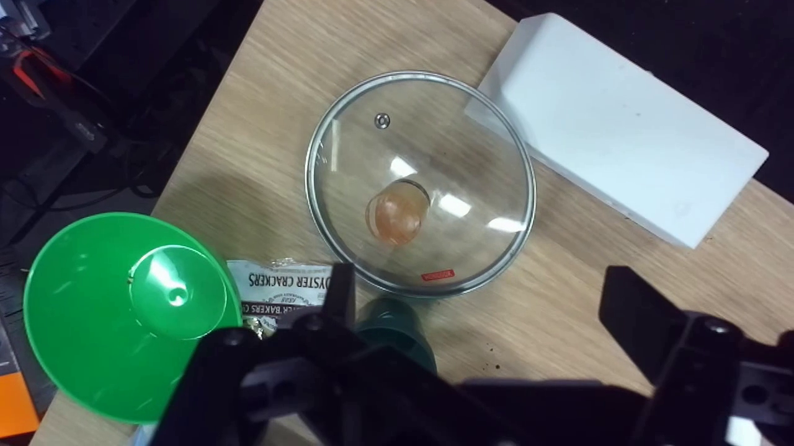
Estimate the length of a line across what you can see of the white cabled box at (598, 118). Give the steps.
Real size ≈ 18.7 cm
Opposite edges: (499, 54), (730, 204)
Size in the image = √((730 − 499)² + (204 − 54)²) = 275 px
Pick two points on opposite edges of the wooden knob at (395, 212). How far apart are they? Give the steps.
Real size ≈ 4.6 cm
Opposite edges: (382, 242), (410, 180)
Size in the image = √((410 − 382)² + (242 − 180)²) = 68 px
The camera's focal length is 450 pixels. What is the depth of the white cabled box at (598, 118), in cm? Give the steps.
Distance from the camera = focal length × real size ÷ size in the image = 450 × 18.7 ÷ 275 = 30.6 cm
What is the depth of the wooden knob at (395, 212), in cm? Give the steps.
Distance from the camera = focal length × real size ÷ size in the image = 450 × 4.6 ÷ 68 = 30.4 cm
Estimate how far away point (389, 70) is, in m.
0.354
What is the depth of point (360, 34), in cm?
35.1
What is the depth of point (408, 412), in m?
0.080
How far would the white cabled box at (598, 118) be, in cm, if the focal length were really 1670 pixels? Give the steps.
Distance from the camera = focal length × real size ÷ size in the image = 1670 × 18.7 ÷ 275 = 113.6 cm
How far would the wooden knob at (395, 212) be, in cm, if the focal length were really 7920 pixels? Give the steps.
Distance from the camera = focal length × real size ÷ size in the image = 7920 × 4.6 ÷ 68 = 535.8 cm
